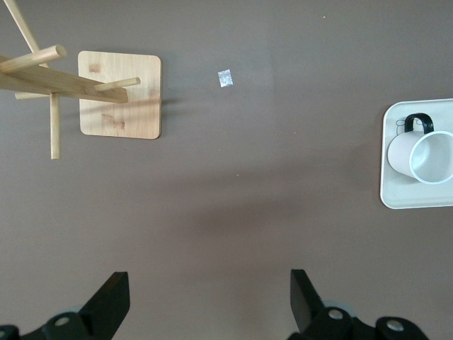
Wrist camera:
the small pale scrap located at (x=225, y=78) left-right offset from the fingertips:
right by 3mm
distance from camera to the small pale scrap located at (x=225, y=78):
532mm
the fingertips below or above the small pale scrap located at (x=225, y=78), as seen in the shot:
below
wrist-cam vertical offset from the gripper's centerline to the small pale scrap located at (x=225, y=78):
up by 213mm
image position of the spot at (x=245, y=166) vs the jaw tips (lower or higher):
higher
